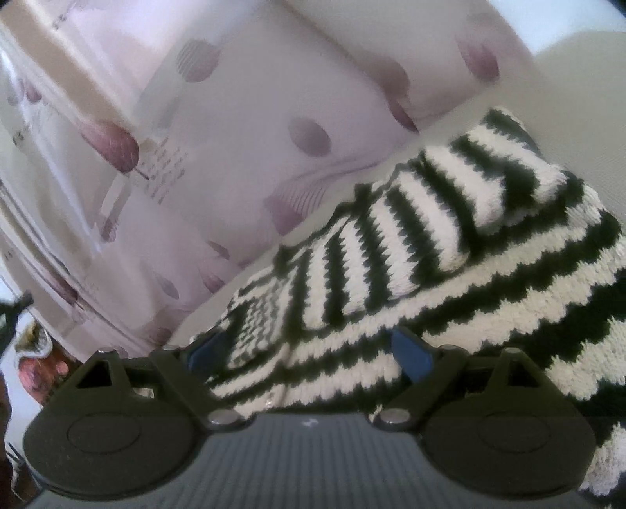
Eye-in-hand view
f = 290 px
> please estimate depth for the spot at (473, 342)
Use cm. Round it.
The spot at (473, 342) sits about 12 centimetres away.
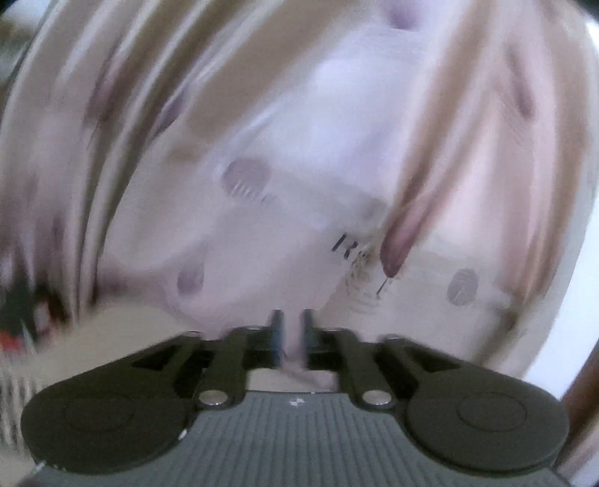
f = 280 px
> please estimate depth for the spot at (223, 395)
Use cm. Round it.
The spot at (223, 395) sits about 6 centimetres away.
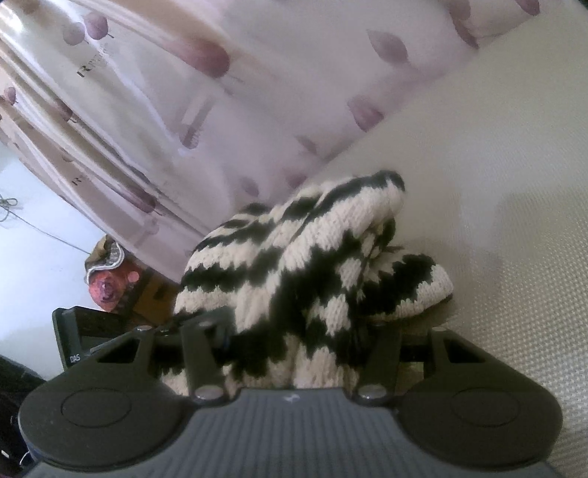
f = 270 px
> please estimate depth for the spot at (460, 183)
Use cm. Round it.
The spot at (460, 183) sits about 21 centimetres away.
